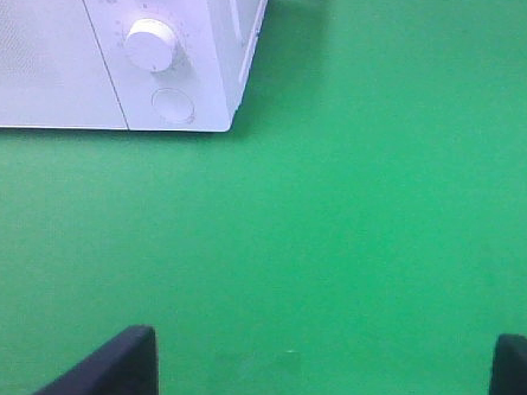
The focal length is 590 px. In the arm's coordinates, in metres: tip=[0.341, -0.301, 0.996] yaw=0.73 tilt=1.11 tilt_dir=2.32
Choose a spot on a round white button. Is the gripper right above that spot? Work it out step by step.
Round white button: at (152, 42)
Spot straight below the gripper: below the image
Gap right in the image ≈ -0.128 m
Gap up in the image ≈ 0.336 m
Image right, in the arm's axes = (cos(yaw), sin(yaw)) = (cos(0.73), sin(0.73)) = (0.745, 0.667)
Image up, in the arm's axes = (-sin(yaw), cos(yaw)) = (-0.667, 0.745)
Move = gap right · image right + gap up · image up = -0.128 · (0.745, 0.667) + 0.336 · (-0.667, 0.745) = (-0.319, 0.165) m
Target = tip + move = (0.341, -0.301) + (-0.319, 0.165) = (0.022, -0.136) m
Distance to move = √((-0.319)² + 0.165²) = 0.359 m
Lined up (within 0.02 m)? 0.359 ≥ 0.02, so no
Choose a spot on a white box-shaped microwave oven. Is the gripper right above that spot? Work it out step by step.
White box-shaped microwave oven: at (114, 42)
Spot straight below the gripper: below the image
Gap right in the image ≈ -0.162 m
Gap up in the image ≈ 0.351 m
Image right, in the arm's axes = (cos(yaw), sin(yaw)) = (cos(0.73), sin(0.73)) = (0.745, 0.667)
Image up, in the arm's axes = (-sin(yaw), cos(yaw)) = (-0.667, 0.745)
Move = gap right · image right + gap up · image up = -0.162 · (0.745, 0.667) + 0.351 · (-0.667, 0.745) = (-0.355, 0.153) m
Target = tip + move = (0.341, -0.301) + (-0.355, 0.153) = (-0.014, -0.148) m
Distance to move = √((-0.355)² + 0.153²) = 0.387 m
Lined up (within 0.02 m)? 0.387 ≥ 0.02, so no
